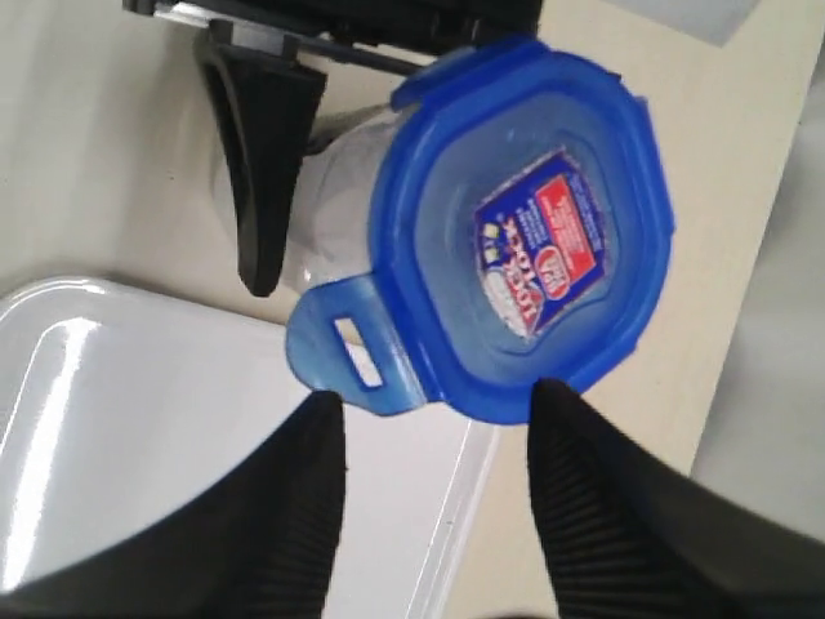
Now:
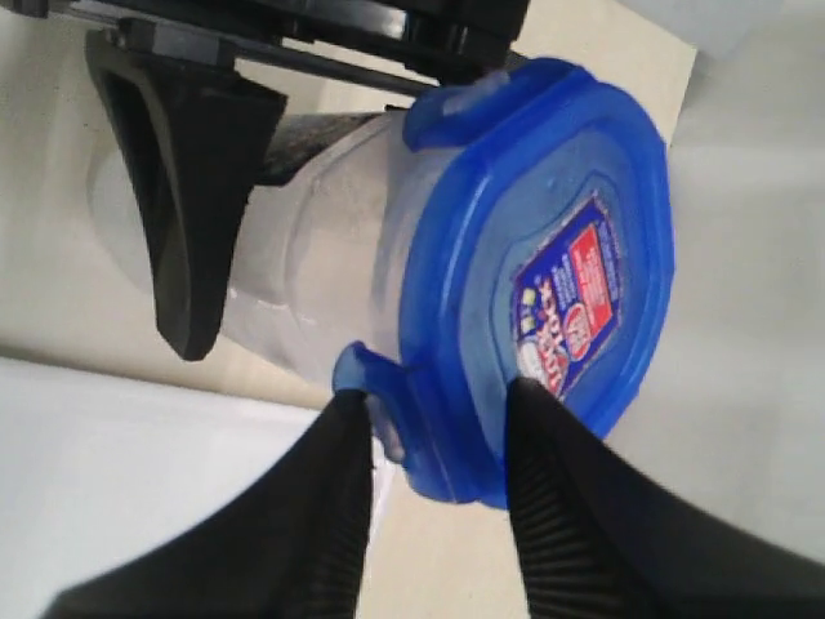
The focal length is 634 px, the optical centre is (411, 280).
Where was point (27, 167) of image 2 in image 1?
[162, 147]
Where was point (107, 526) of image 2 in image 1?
[218, 431]
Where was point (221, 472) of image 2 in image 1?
hidden
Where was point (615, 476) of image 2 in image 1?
on the gripper
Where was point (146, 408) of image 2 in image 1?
[247, 339]
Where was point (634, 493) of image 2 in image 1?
on the gripper
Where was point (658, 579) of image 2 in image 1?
on the gripper
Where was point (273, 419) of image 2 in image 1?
hidden
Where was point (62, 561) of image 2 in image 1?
[184, 454]
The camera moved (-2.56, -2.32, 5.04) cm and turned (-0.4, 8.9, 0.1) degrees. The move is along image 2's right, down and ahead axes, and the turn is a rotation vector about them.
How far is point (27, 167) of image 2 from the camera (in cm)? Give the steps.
Same point in image 1: (162, 147)
Lens distortion: small
With the camera's turn undone = (162, 147) rotated by (0.4, -8.9, -0.1) degrees = (39, 132)
Disparity in y = 132 − 167 = -35 px
Pixels from centre = 132 − 280 = -148 px
Depth = (focal length × move down − pixels from centre × move ahead) / disparity = (634 × (-2.32) − (-148) × 5.04) / (-35) = (-1470.88 − (-745.92)) / (-35) = -724.96 / (-35) = 20.7 cm
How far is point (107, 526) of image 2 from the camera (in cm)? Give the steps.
Same point in image 1: (218, 431)
Lens distortion: small
With the camera's turn undone = (218, 431) rotated by (0.4, -8.9, -0.1) degrees = (105, 436)
Disparity in y = 436 − 526 = -90 px
Pixels from centre = 436 − 280 = 156 px
Depth = (focal length × move down − pixels from centre × move ahead) / disparity = (634 × (-2.32) − 156 × 5.04) / (-90) = (-1470.88 − 786.24) / (-90) = -2257.12 / (-90) = 25.1 cm
